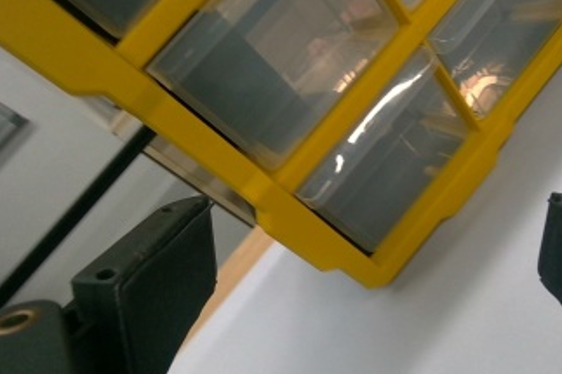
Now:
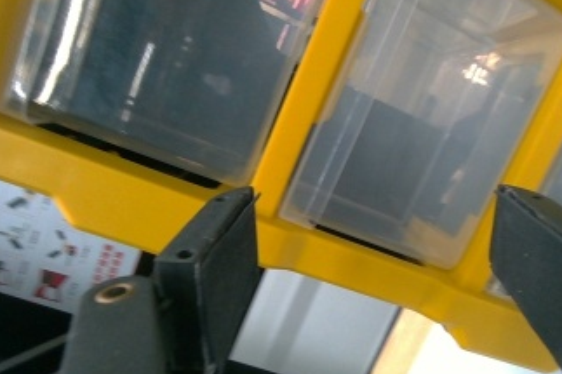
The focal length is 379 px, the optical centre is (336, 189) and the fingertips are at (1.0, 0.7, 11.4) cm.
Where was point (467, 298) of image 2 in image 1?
[280, 191]
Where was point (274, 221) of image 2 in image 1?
[141, 71]
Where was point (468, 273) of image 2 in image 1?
[284, 177]
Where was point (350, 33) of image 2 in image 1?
out of view
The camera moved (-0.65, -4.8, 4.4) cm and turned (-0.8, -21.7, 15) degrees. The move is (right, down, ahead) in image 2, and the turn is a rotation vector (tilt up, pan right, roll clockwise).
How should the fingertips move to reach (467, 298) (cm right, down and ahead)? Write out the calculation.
Match in image 1: (280, 191)
Lens distortion: small
With the camera's turn undone = (280, 191) rotated by (0.8, 21.7, -15) degrees = (426, 181)
Disparity in y = 181 − 298 = -117 px
Pixels from centre = 181 − 189 = -8 px
Depth = (focal length × move down − pixels from centre × move ahead) / disparity = (379 × (-4.8) − (-8) × 4.4) / (-117) = (-1819.2 − (-35.2)) / (-117) = -1784 / (-117) = 15.2 cm
Right of the camera = (x − centre x) × depth / focal length = (467 − 336) × 15.2 / 379 = 5.3 cm
Down from the camera = (y − centre y) × depth / focal length = (298 − 189) × 15.2 / 379 = 4.4 cm
Offset = (right, down, depth) − fingertips = (5.3, 4.4, 15.2) − (1.0, 0.7, 11.4) = (4.3, 3.7, 3.8) cm
Between the fingers? no
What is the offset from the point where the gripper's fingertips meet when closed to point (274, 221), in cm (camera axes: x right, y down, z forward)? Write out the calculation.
Match in image 1: (141, 71)
Lens distortion: small
With the camera's turn undone = (141, 71) rotated by (0.8, 21.7, -15) degrees = (277, 110)
Disparity in y = 110 − 221 = -111 px
Pixels from centre = 110 − 189 = -79 px
Depth = (focal length × move down − pixels from centre × move ahead) / disparity = (379 × (-4.8) − (-79) × 4.4) / (-111) = (-1819.2 − (-347.6)) / (-111) = -1471.6 / (-111) = 13.3 cm
Right of the camera = (x − centre x) × depth / focal length = (274 − 336) × 13.3 / 379 = -2.2 cm
Down from the camera = (y − centre y) × depth / focal length = (221 − 189) × 13.3 / 379 = 1.1 cm
Offset = (right, down, depth) − fingertips = (-2.2, 1.1, 13.3) − (1.0, 0.7, 11.4) = (-3.2, 0.4, 1.9) cm
Between the fingers? no
